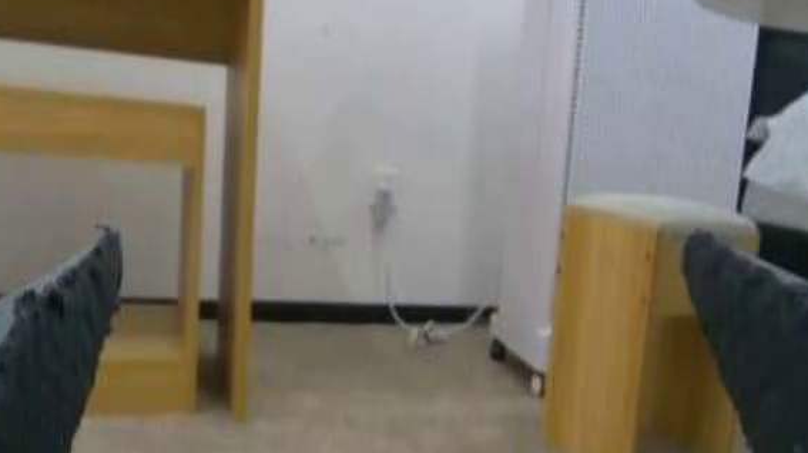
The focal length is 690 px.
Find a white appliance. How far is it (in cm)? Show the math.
Location: (636, 79)
Edge pixels: (514, 107), (743, 137)
Span in pixels = sqrt((743 - 514)**2 + (137 - 107)**2) = 231 px
Actual span ~ 58.7 cm
Depth = focal length * actual span / span in pixels = 690 * 58.7 / 231 = 175.3 cm
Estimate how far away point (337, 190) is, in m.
2.12
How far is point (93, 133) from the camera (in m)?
1.34
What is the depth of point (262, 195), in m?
2.06
